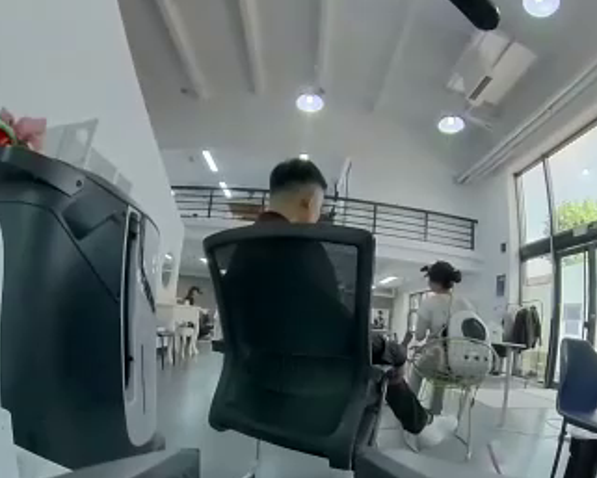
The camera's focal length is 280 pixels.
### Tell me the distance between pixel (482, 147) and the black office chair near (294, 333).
26.2 ft

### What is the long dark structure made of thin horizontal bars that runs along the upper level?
It is a railing along a balcony.

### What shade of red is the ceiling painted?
It's white, not red

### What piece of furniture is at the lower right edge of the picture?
A dark blue chair

